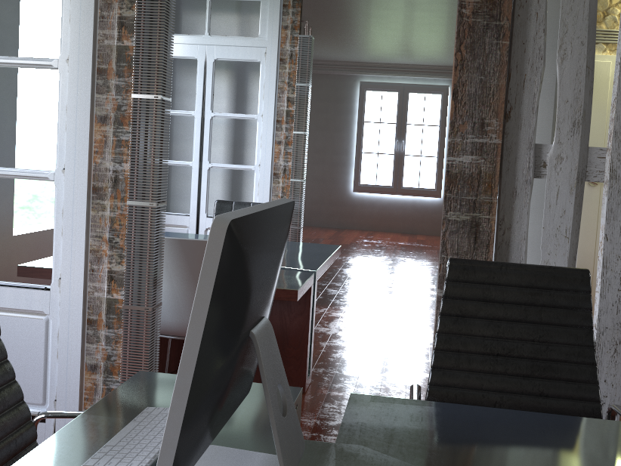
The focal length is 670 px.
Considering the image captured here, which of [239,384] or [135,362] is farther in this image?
[135,362]

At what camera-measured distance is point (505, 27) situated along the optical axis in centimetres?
217

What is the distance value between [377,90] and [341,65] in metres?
0.79

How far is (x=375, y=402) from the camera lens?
1.60 metres

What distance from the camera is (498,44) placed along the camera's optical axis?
2182 mm

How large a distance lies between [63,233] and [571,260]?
1.88m

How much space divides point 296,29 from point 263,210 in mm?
4673

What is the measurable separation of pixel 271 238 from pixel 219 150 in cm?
501

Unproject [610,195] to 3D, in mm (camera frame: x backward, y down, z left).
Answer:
(-2216, -127, -1011)

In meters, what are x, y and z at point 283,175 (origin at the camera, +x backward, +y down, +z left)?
(-5.62, -0.48, 0.22)

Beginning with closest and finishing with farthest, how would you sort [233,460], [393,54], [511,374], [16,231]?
1. [233,460]
2. [511,374]
3. [16,231]
4. [393,54]

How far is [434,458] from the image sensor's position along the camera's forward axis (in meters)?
1.32

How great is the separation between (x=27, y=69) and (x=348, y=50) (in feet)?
27.7

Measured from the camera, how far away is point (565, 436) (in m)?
1.45

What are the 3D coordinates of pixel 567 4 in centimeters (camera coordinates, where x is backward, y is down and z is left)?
(-217, -77, -86)

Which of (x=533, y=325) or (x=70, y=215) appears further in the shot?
(x=70, y=215)

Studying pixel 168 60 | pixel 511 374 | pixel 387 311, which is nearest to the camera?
pixel 511 374

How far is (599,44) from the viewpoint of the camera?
5.40 meters

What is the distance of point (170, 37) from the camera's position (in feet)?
8.21

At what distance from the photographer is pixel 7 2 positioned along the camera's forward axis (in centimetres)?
259

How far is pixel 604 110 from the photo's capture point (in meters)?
5.43

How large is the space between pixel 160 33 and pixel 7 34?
638 millimetres

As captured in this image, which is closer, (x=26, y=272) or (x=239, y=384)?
(x=239, y=384)
